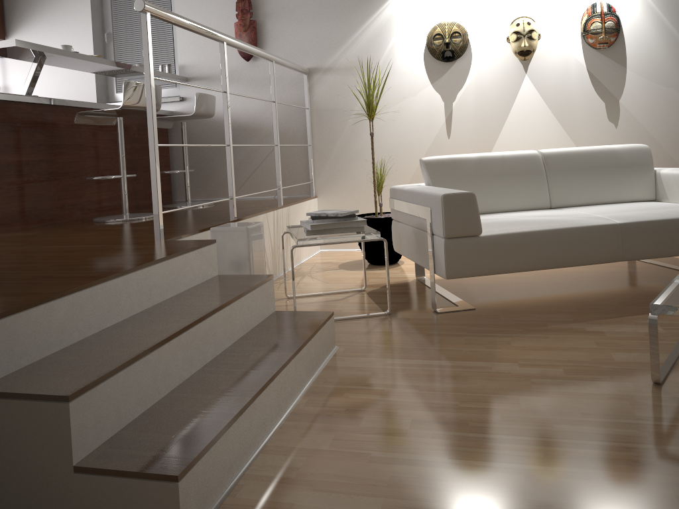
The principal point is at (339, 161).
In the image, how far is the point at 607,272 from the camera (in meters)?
3.39

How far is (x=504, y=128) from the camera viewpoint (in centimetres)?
436

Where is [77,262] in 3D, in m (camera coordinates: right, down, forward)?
(-0.93, 0.36, 2.06)

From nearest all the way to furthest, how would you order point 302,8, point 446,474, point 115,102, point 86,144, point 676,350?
point 446,474 < point 676,350 < point 86,144 < point 302,8 < point 115,102

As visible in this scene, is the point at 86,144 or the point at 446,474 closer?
the point at 446,474

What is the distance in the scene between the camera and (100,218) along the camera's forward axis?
363cm

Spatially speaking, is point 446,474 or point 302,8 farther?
point 302,8

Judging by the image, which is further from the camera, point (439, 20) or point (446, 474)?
point (439, 20)

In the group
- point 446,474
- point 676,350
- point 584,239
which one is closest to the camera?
point 446,474

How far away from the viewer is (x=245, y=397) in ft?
5.06

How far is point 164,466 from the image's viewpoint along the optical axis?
1.21m

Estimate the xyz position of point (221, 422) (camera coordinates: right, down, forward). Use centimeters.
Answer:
(-28, 63, 140)

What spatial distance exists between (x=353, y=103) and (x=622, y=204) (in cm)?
213

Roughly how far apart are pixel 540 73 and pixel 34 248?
3.47 metres

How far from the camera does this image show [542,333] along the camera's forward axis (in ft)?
7.79

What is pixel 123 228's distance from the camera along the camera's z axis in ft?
10.2

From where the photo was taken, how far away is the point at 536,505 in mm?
1254

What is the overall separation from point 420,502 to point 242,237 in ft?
5.04

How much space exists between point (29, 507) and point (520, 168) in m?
2.82

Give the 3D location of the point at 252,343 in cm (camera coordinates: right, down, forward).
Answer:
(-30, 62, 199)

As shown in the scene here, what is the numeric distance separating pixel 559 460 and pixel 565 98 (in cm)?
326

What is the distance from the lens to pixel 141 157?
181 inches

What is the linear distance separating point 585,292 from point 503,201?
2.10 ft
